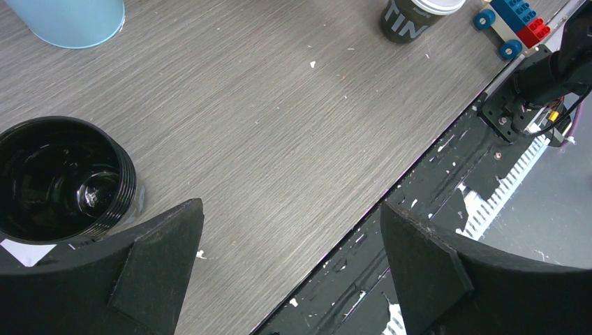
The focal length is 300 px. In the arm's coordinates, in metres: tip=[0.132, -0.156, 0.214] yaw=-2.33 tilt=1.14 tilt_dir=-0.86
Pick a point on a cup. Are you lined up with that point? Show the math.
Cup: at (410, 15)
Going straight down, the gripper lands at: (255, 230)
Gap right in the image ~ 0.179 m
Gap up in the image ~ 0.263 m
Image right, in the arm's axes = (cos(yaw), sin(yaw)) = (cos(-2.33), sin(-2.33)) = (-0.688, -0.725)
Image up, in the arm's axes = (-sin(yaw), cos(yaw)) = (0.725, -0.688)
Move = gap right * image right + gap up * image up = 0.179 * (-0.688, -0.725) + 0.263 * (0.725, -0.688) = (0.068, -0.311) m
New position = tip + move = (0.132, -0.156) + (0.068, -0.311) = (0.200, -0.467) m
Distance to move = sqrt(0.068**2 + (-0.311)**2) = 0.318 m
Lined up (within 0.02 m)? 0.318 >= 0.02, so no
